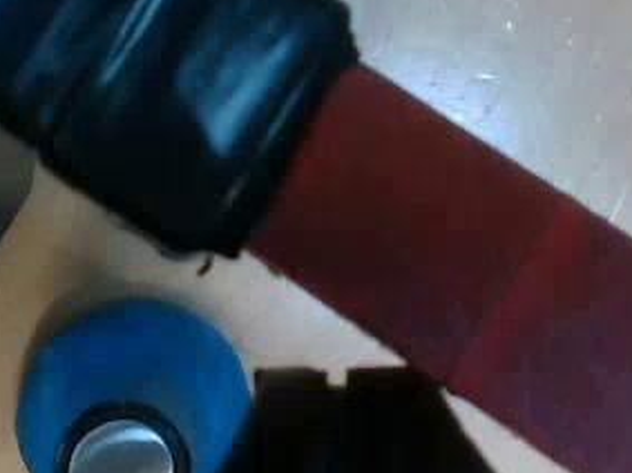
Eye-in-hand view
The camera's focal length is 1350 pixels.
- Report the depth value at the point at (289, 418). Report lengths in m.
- Its depth is about 0.103 metres.
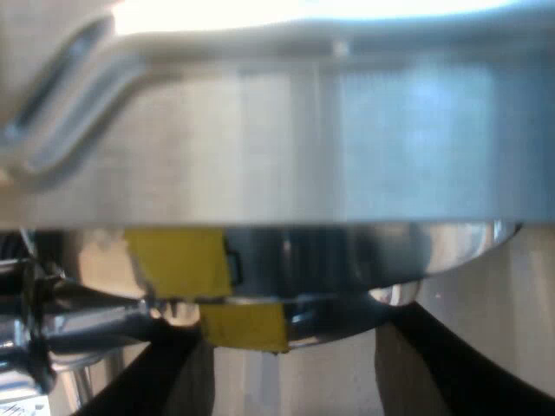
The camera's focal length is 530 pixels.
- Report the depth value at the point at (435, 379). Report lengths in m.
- Its depth is about 0.084 metres.
